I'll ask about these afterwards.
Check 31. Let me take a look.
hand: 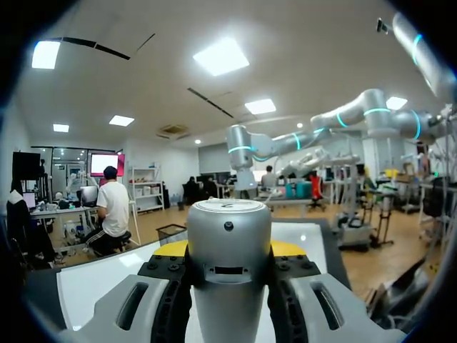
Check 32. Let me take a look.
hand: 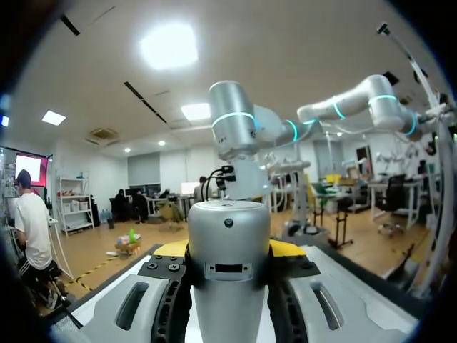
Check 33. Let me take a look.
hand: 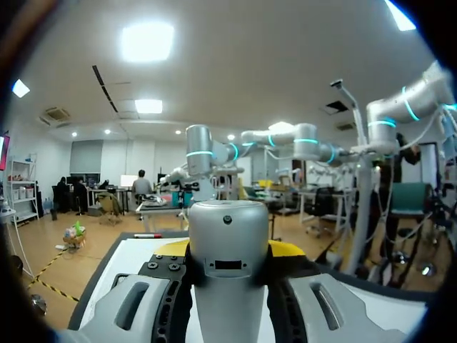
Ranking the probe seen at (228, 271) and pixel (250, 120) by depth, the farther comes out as pixel (250, 120).
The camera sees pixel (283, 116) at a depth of 3.42 m.
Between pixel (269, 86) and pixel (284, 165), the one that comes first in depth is pixel (269, 86).
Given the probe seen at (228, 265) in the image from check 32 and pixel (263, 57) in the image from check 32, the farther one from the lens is pixel (263, 57) in the image from check 32.
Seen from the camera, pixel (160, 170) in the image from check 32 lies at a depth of 4.83 m.
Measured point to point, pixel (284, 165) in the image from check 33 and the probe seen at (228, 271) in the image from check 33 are 6.04 m apart.
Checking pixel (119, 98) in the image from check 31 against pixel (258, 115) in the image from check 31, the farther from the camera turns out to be pixel (258, 115) in the image from check 31.
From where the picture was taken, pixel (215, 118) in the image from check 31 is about 3.79 m away.
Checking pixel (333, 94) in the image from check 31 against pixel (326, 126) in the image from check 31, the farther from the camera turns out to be pixel (333, 94) in the image from check 31.
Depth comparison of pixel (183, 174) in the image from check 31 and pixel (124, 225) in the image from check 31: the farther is pixel (183, 174) in the image from check 31.
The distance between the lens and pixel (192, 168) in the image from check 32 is 4.88 m.
